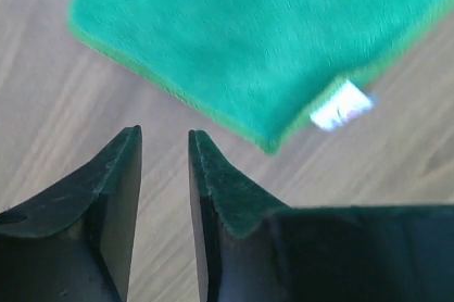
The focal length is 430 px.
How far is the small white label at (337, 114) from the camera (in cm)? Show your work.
Real span ≈ 2.9 cm
Edge pixels: (322, 129), (361, 92)
Span in pixels = √((361 - 322)² + (129 - 92)²) = 54 px
Distance from the camera = focal length · real span / span in pixels = 430 · 2.9 / 54 = 23.1 cm
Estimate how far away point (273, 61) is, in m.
0.212
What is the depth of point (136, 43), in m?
0.219
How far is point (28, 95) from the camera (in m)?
0.247
